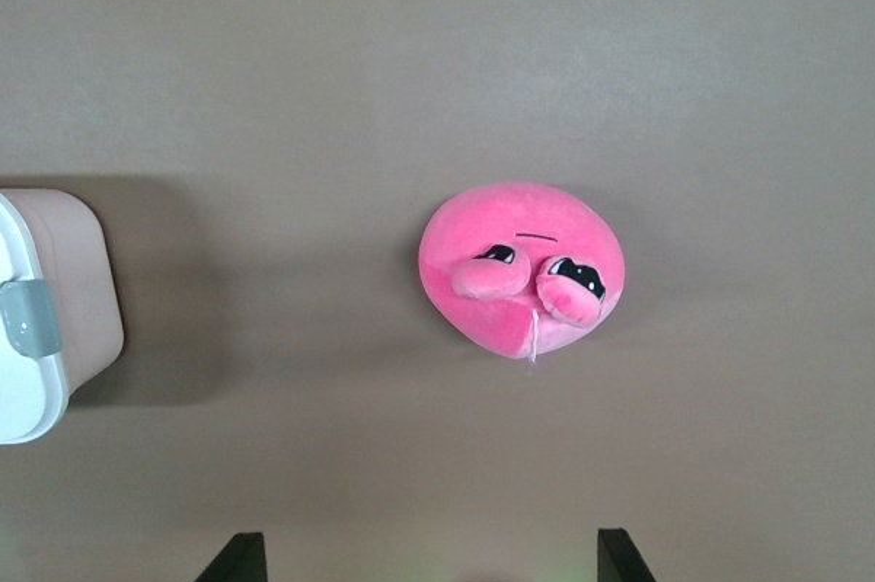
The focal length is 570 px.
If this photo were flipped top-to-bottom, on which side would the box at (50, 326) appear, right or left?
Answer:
Left
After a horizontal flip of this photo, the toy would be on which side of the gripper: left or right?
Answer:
Left
